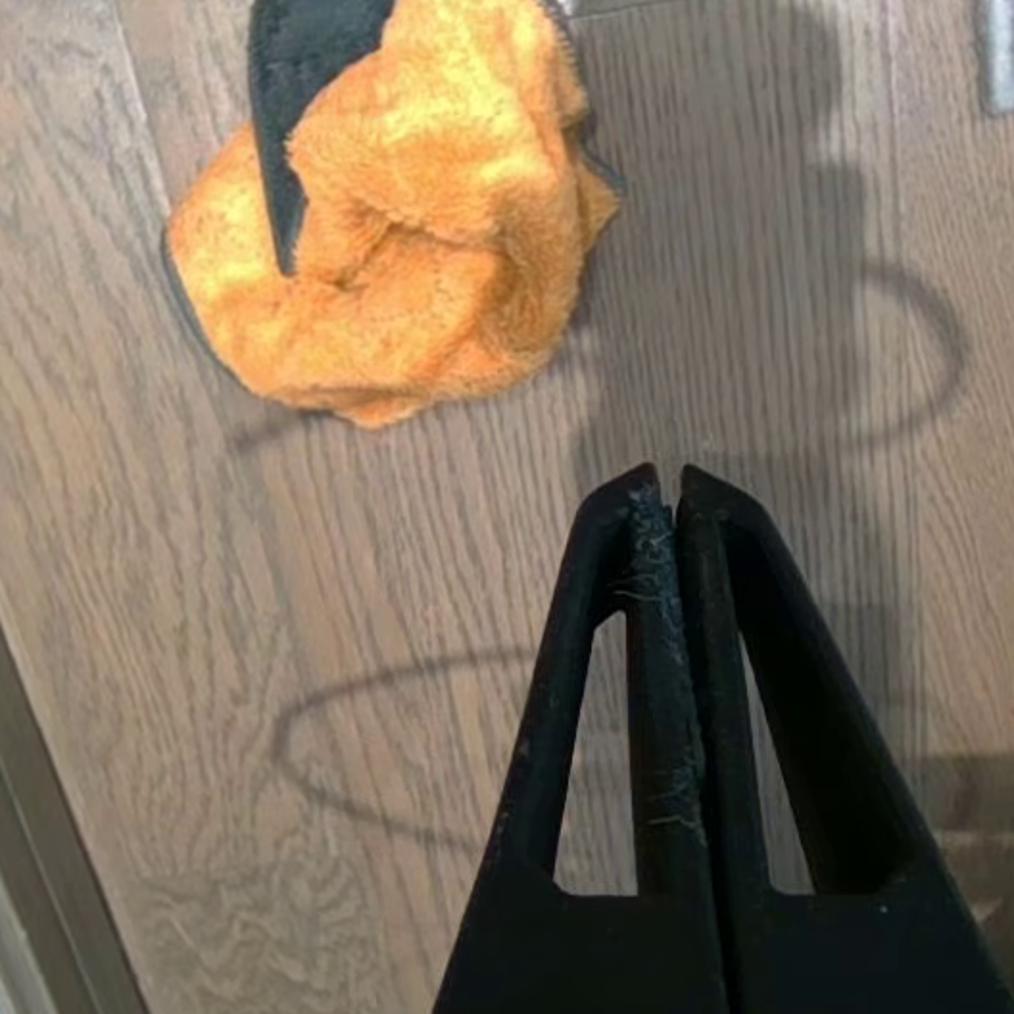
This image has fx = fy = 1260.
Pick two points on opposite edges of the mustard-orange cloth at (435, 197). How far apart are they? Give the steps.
Real size ~ 15.9 cm
Opposite edges: (256, 391), (571, 52)
Size in the image = sqrt((571 - 256)**2 + (391 - 52)**2) = 463 px
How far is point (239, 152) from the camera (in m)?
0.429
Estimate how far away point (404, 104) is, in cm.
37.2
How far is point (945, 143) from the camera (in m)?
0.433
